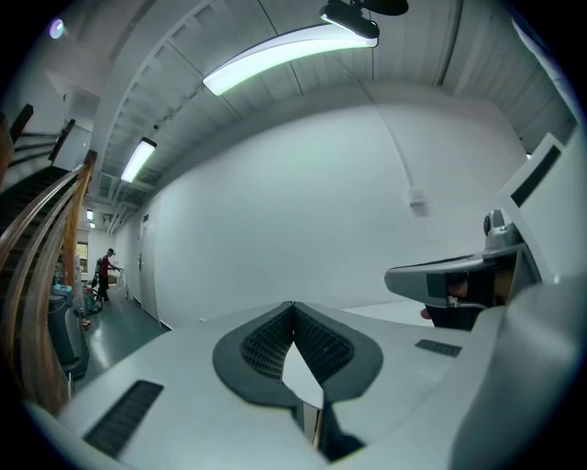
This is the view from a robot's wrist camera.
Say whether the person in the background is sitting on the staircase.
No, they're standing.
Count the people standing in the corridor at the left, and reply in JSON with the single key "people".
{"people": 1}
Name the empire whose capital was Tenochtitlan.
The Aztec Empire
The spot at (350,254): less than 300mm from camera? Reply YES or NO.
NO
From the camera, how far is the plain white wall at (304,212)? (in millimeters) Answer in a sentence.
Measured from the camera, the plain white wall at (304,212) is 879mm away.
What's the depth to the spot at (215,132)? (in millimeters) Answer in a sentence.
Along the camera's viewing axis, the spot at (215,132) is 1446mm out.
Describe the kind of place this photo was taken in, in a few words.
An indoor hallway beside a staircase
